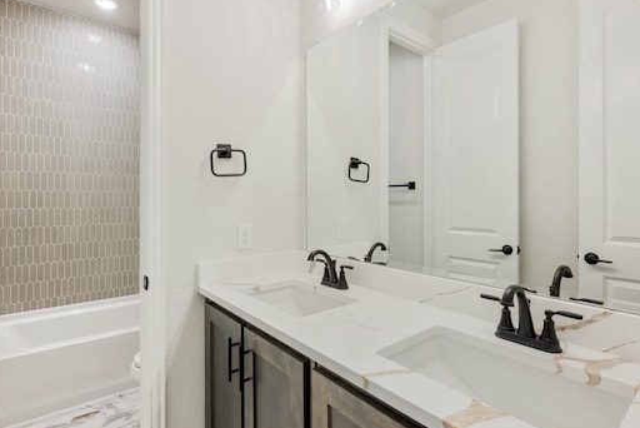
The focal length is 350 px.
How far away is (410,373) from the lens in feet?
2.60

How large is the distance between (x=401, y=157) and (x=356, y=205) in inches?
13.9

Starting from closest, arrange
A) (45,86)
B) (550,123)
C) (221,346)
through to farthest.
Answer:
(550,123), (221,346), (45,86)

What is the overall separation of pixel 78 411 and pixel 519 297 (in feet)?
8.36

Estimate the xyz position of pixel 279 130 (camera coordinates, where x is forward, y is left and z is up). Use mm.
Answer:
(1781, 212, 434)

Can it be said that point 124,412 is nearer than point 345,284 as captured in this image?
No

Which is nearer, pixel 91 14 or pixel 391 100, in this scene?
pixel 391 100

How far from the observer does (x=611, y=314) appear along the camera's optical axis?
2.98ft

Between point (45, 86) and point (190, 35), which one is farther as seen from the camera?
point (45, 86)

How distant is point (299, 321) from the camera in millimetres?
1124

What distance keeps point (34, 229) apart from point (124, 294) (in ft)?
2.81

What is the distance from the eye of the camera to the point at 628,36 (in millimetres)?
876

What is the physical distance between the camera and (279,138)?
1783 mm

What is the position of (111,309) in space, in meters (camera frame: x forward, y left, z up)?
(2.80, 1.67, -0.76)

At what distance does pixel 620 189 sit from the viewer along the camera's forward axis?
92 centimetres

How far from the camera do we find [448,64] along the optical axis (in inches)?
48.8

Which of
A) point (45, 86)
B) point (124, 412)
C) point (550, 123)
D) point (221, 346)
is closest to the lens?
point (550, 123)

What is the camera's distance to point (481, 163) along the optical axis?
3.92 feet

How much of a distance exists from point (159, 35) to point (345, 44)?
84cm

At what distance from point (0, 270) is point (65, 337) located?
2.16ft

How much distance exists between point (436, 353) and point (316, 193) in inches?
38.7

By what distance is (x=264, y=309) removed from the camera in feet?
4.03

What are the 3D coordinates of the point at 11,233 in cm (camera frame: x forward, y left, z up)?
(251, 225, -14)
